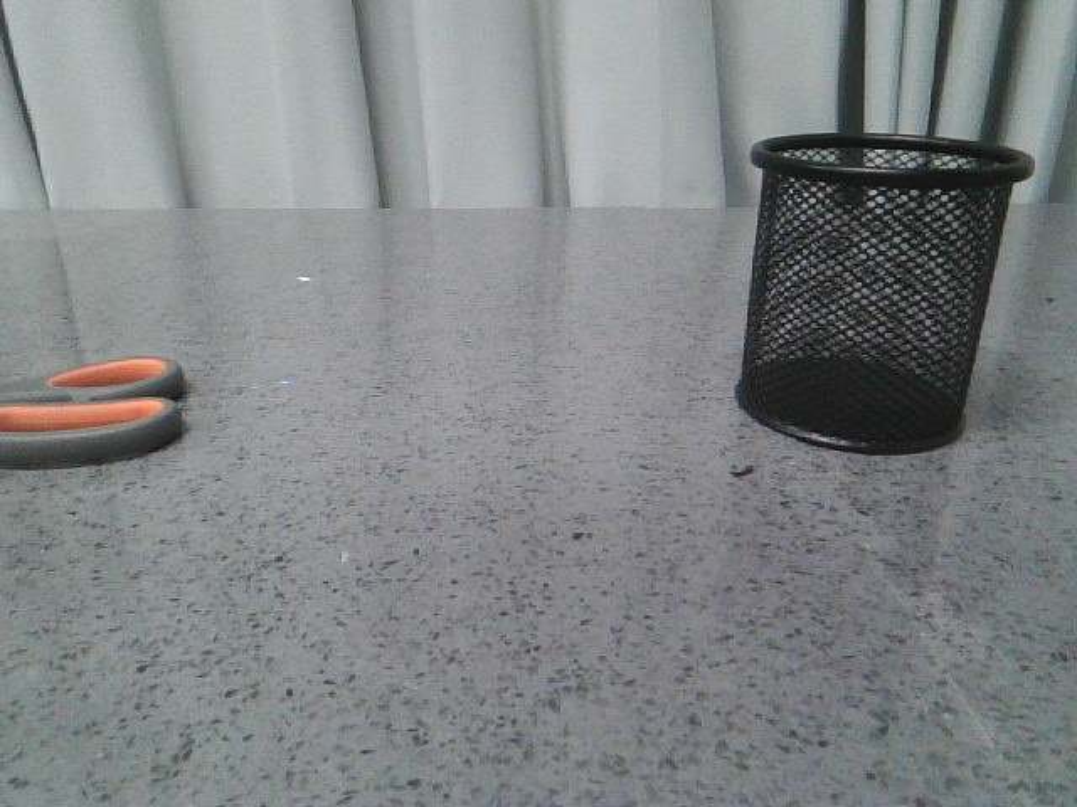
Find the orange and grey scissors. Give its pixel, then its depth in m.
(108, 411), 0.302 m
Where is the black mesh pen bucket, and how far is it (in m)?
(875, 254), 0.262 m
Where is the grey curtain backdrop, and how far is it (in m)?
(147, 103), 0.643 m
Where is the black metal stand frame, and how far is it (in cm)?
(1007, 64), 70.7 cm
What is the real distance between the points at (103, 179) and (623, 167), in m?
0.416
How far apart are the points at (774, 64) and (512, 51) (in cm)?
21.5
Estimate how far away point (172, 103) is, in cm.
67.2
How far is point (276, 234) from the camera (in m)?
0.720
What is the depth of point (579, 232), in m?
0.689
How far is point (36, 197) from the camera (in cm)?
66.7
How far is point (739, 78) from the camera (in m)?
0.687
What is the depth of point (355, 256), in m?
0.684
